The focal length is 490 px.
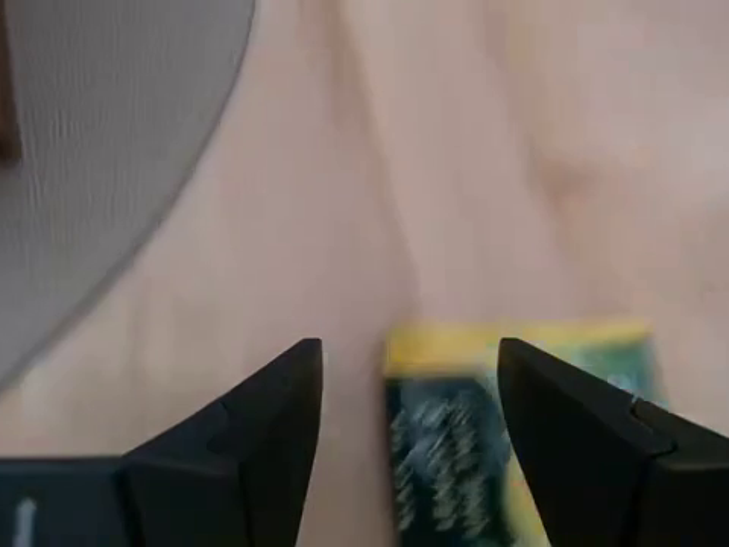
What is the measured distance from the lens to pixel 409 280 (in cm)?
13.1

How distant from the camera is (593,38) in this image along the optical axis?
0.592ft

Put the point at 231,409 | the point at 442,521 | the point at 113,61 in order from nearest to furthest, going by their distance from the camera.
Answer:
the point at 231,409
the point at 442,521
the point at 113,61

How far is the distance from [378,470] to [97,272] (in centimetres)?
8.0

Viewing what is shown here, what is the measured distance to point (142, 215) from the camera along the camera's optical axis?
0.12 meters

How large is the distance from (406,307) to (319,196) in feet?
0.12

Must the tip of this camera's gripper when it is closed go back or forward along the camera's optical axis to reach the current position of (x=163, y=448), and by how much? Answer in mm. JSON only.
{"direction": "back", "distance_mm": 48}

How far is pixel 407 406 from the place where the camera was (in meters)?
0.12

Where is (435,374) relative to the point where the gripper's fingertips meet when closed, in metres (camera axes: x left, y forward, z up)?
(-0.006, 0.011, -0.005)

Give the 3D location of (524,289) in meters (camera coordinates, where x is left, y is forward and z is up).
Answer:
(-0.045, 0.138, -0.004)

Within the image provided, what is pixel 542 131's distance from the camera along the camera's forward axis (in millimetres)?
160

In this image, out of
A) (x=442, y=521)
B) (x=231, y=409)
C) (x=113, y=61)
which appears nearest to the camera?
(x=231, y=409)

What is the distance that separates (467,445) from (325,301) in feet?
0.16

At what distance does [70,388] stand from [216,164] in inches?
2.53

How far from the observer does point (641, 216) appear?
0.15 meters

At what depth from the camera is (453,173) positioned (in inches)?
5.75

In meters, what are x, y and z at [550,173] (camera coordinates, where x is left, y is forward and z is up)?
(-0.059, 0.154, 0.031)

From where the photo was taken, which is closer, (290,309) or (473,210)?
(290,309)

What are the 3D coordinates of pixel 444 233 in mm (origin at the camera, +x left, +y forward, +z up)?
(-22, 139, 11)

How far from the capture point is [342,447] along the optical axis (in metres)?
0.11

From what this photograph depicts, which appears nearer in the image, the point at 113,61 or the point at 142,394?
the point at 142,394

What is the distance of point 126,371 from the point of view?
0.11 metres

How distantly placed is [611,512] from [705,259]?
123mm

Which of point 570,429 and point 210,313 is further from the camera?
point 210,313

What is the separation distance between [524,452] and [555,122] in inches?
4.50

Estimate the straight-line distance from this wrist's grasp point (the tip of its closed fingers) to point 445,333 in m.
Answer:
0.02

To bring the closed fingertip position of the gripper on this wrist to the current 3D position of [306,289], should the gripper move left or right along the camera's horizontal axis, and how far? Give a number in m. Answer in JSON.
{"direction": "left", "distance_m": 0.026}
